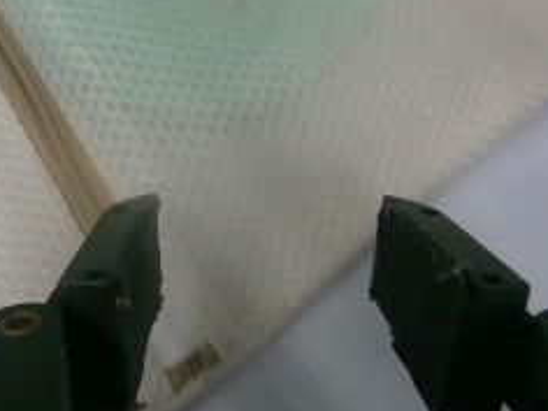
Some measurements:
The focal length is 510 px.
depth to point (421,340): 3.4 inches
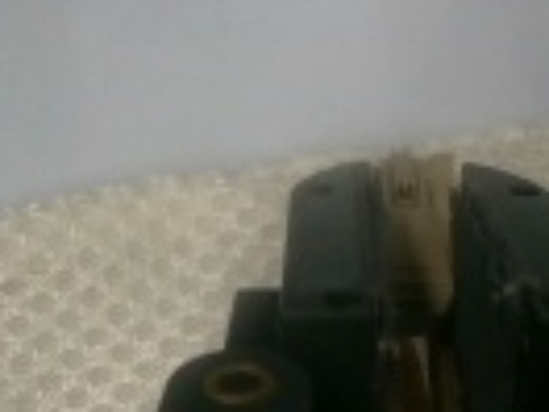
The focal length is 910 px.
depth to point (6,122): 5.5 inches
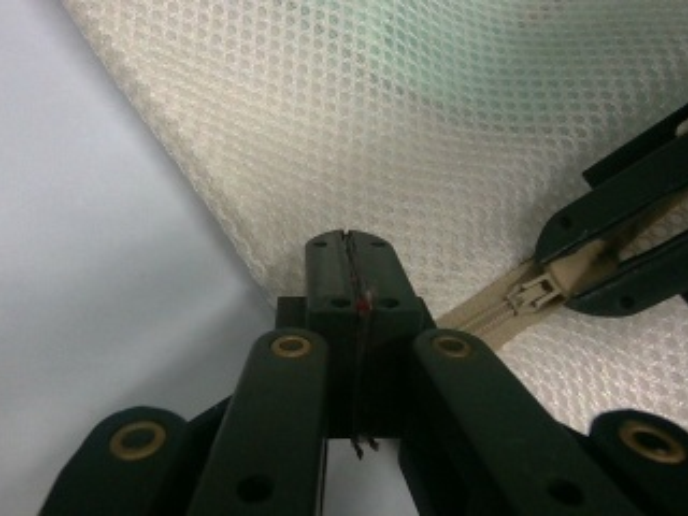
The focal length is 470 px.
depth to point (147,299): 4.2 inches
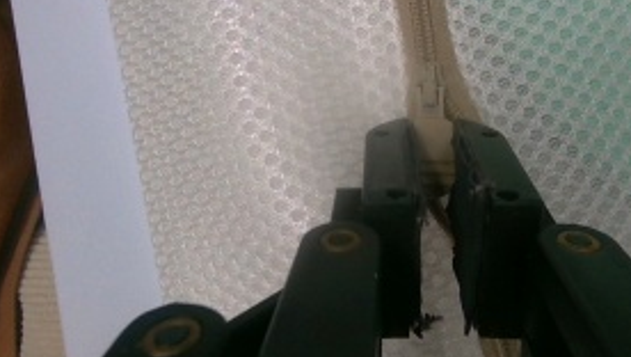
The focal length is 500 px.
depth to point (586,236): 2.7 inches
